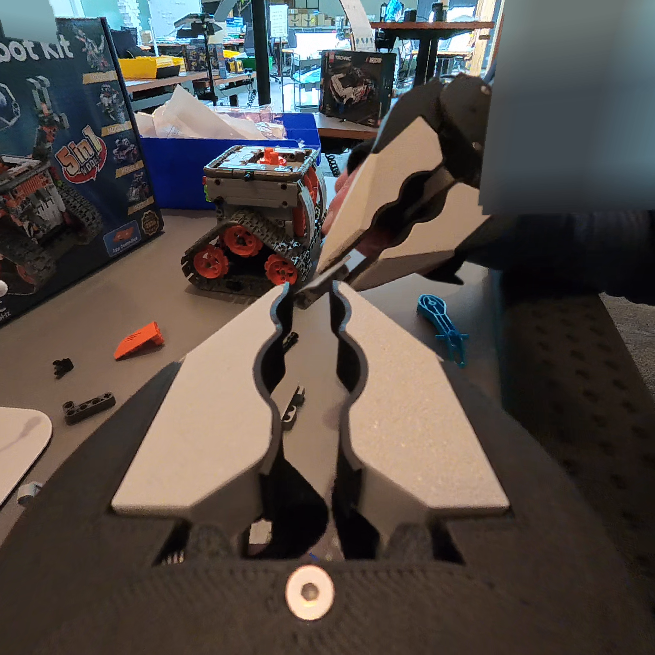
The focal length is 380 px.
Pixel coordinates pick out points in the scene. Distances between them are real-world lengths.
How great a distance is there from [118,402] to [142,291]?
0.155m

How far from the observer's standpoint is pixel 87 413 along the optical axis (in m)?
0.260

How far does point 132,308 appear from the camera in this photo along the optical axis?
369 millimetres

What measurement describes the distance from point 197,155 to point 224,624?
1.858 feet

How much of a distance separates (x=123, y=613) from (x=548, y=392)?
0.281 m

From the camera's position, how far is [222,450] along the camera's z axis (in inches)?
2.83

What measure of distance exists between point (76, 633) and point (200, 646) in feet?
0.050

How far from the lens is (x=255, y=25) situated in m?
1.331

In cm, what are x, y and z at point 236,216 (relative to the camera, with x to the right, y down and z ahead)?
(-8.7, -10.4, 35.5)

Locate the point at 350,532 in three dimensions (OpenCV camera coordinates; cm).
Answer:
(1.1, 11.0, 20.8)

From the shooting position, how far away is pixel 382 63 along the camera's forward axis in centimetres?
150.7

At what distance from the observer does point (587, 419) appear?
24.8 centimetres

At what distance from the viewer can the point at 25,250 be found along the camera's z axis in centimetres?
34.3

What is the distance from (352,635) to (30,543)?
1.94 inches

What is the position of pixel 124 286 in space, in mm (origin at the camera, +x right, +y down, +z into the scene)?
(-219, -44, 399)

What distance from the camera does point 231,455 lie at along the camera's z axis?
0.233 ft

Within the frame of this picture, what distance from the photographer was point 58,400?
10.77 inches
